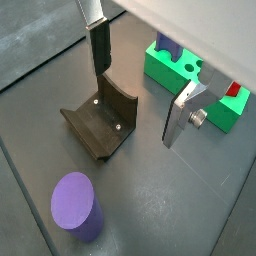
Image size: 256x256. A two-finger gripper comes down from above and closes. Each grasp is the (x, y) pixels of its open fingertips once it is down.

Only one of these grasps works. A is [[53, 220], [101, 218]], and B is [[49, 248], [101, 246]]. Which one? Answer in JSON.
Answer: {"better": "A", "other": "slips"}

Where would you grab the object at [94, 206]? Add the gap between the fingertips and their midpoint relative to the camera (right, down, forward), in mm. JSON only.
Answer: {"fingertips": [[57, 238], [97, 180]], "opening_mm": 72, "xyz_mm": [-61, 79, 206]}

